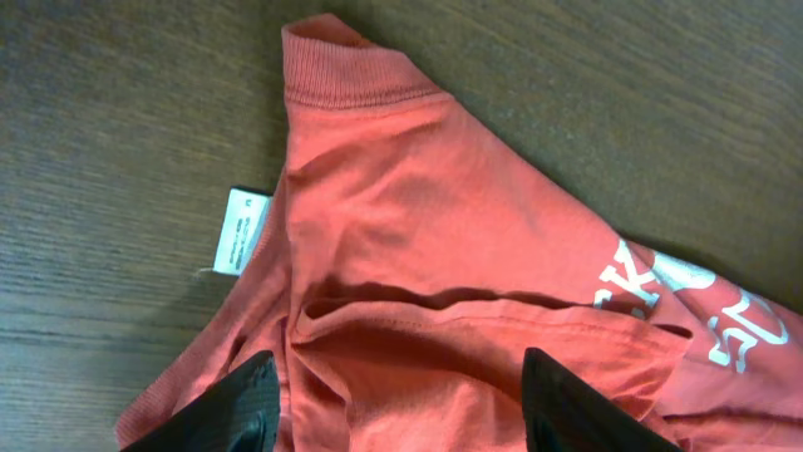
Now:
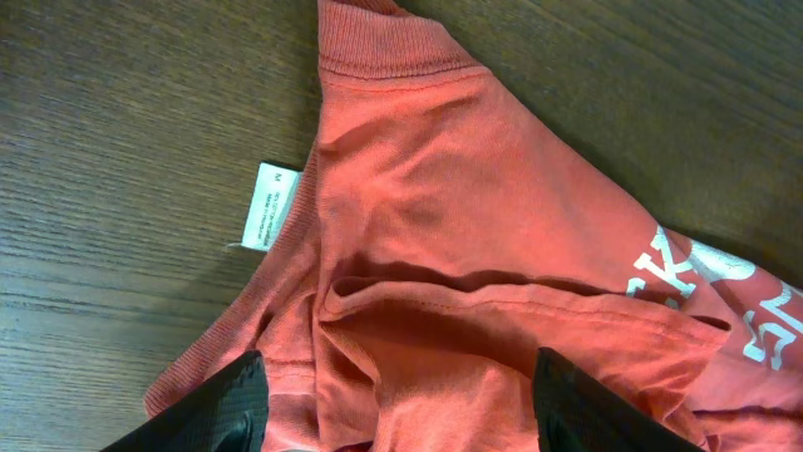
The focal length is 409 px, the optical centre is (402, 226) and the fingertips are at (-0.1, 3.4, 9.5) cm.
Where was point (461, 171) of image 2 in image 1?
[427, 193]
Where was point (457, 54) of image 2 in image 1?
[419, 82]
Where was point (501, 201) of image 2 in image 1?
[467, 221]
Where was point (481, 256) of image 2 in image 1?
[450, 274]
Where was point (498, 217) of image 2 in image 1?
[466, 236]
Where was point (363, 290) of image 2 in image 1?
[335, 311]
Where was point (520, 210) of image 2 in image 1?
[486, 228]
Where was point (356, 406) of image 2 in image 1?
[331, 426]
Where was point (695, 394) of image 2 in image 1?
[665, 400]
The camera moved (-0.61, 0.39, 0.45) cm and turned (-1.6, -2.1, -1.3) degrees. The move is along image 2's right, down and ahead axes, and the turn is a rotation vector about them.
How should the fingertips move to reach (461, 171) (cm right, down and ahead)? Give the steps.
Same point in image 1: (427, 193)
Lens distortion: small
Corrected for the turn = (427, 193) rotated by (1.6, 2.1, 1.3) degrees = (443, 182)
Shift in x = 443 - 461 = -18 px
Pixels from centre = 443 - 402 = 41 px
Depth = (focal length · move right - pixels from centre · move ahead) / shift = (409 · (-0.61) - 41 · 0.45) / (-18) = (-249.49 - 18.45) / (-18) = -267.94 / (-18) = 14.9 cm
Right of the camera = (x - centre x) · depth / focal length = (461 - 402) · 14.9 / 409 = 2.1 cm
Down from the camera = (y - centre y) · depth / focal length = (171 - 226) · 14.9 / 409 = -2.0 cm
Offset = (right, down, depth) - fingertips = (2.1, -2.0, 14.9) - (-0.1, 3.4, 9.5) = (2.2, -5.4, 5.4) cm
Between the fingers? no
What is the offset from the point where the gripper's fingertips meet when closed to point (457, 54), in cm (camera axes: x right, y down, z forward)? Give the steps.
Same point in image 1: (419, 82)
Lens distortion: small
Corrected for the turn = (419, 82) rotated by (1.6, 2.1, 1.3) degrees = (438, 69)
Shift in x = 438 - 457 = -19 px
Pixels from centre = 438 - 402 = 36 px
Depth = (focal length · move right - pixels from centre · move ahead) / shift = (409 · (-0.61) - 36 · 0.45) / (-19) = (-249.49 - 16.2) / (-19) = -265.69 / (-19) = 14.0 cm
Right of the camera = (x - centre x) · depth / focal length = (457 - 402) · 14.0 / 409 = 1.9 cm
Down from the camera = (y - centre y) · depth / focal length = (54 - 226) · 14.0 / 409 = -5.9 cm
Offset = (right, down, depth) - fingertips = (1.9, -5.9, 14.0) - (-0.1, 3.4, 9.5) = (2.0, -9.3, 4.5) cm
Between the fingers? no
